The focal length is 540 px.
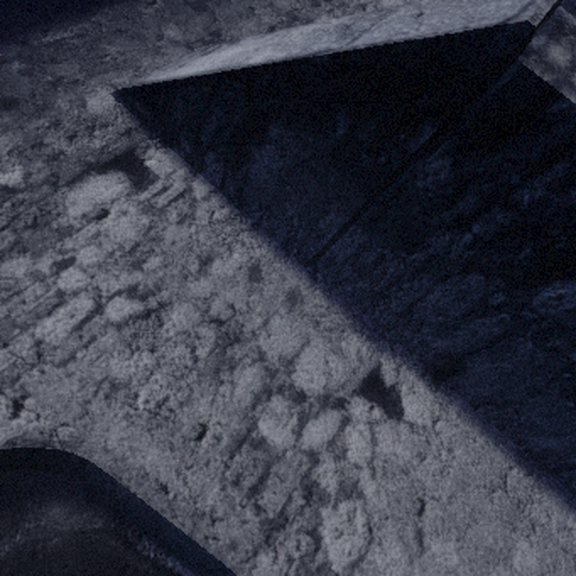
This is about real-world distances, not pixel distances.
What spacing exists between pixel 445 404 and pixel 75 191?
1918 mm

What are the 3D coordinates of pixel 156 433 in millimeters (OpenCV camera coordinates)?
(-473, 522, 1845)

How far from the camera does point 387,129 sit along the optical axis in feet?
6.89

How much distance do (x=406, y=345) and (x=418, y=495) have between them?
2.29 ft

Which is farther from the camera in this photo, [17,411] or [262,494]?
[262,494]

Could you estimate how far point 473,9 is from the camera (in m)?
2.07

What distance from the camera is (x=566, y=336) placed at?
7.51 ft

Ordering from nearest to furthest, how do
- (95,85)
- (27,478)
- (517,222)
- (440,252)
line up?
(27,478)
(517,222)
(440,252)
(95,85)

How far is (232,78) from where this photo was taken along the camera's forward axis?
2.27 meters

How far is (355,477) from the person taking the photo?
2.17 meters

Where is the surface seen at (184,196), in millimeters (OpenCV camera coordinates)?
(-490, -416, 2505)

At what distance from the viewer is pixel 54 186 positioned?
217cm

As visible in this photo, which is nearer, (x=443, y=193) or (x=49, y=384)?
(x=49, y=384)

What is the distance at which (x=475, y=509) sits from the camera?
2393 millimetres

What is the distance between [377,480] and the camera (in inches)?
87.3

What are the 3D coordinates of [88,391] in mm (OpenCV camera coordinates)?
(-706, 366, 1797)

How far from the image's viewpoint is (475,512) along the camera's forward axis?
7.82 ft

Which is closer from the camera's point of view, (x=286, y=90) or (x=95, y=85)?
(x=286, y=90)

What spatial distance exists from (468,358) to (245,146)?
1.36 metres

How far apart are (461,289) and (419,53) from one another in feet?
3.07

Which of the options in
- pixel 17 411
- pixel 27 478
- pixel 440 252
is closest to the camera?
pixel 17 411

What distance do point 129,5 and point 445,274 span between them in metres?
2.25

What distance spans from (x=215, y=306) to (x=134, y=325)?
1.24ft
